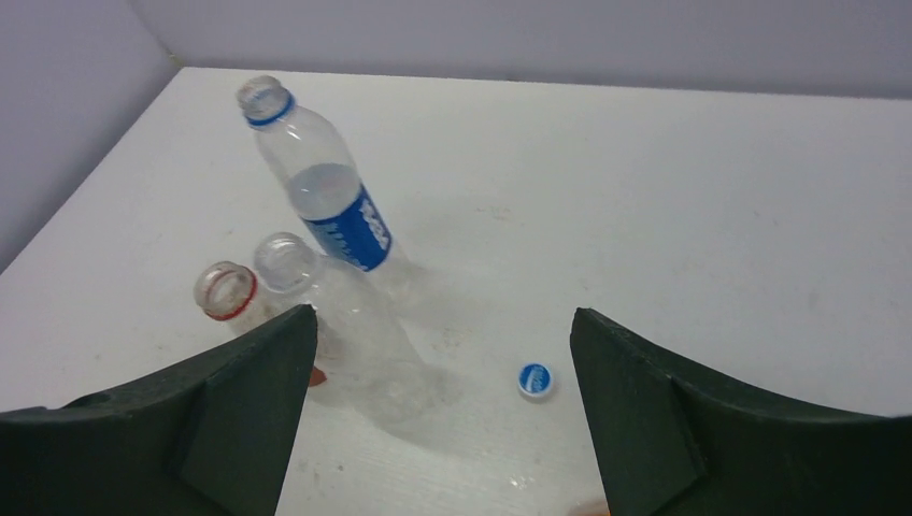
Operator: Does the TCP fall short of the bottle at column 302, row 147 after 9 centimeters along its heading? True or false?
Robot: true
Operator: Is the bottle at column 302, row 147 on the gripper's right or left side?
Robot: left
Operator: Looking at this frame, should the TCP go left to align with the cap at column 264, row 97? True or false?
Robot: true
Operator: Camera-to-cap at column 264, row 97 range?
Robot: approx. 27.6 centimeters
